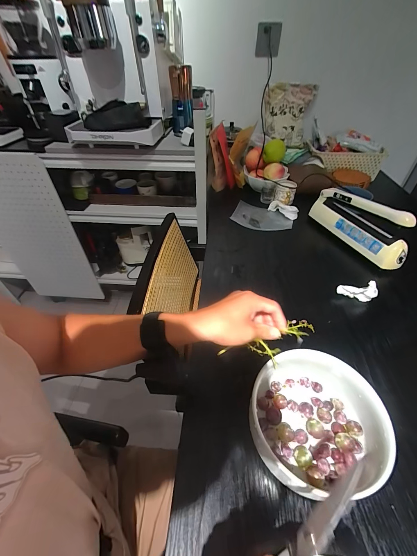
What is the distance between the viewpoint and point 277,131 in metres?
0.994

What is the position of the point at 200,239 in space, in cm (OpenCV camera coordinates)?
(-3.7, -17.0, 104.8)

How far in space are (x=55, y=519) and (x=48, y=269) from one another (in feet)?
3.955

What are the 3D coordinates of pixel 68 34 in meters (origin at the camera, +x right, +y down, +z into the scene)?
(-0.401, -0.697, 0.683)

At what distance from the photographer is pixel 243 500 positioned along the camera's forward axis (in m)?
0.310

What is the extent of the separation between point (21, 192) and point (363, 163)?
1.350 meters

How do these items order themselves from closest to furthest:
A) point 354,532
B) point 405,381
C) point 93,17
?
1. point 354,532
2. point 405,381
3. point 93,17

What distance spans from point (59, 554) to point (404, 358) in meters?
0.580

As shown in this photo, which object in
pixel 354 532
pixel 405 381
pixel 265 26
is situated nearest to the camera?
pixel 354 532

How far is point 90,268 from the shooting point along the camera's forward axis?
3.940 ft

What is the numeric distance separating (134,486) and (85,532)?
197 millimetres

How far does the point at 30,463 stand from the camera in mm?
210

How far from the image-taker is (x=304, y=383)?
15.61 inches

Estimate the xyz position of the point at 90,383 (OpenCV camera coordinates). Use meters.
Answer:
(-0.558, 0.498, 1.128)

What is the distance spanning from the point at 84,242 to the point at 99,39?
884 mm

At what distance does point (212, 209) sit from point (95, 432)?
0.697 meters

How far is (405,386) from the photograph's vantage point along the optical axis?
422 mm

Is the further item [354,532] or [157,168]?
[157,168]

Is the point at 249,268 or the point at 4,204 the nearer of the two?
the point at 249,268

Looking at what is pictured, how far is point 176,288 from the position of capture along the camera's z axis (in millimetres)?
705

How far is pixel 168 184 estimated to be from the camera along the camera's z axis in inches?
39.90

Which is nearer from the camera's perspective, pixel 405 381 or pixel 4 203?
pixel 405 381

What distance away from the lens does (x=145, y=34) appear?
25.91 inches
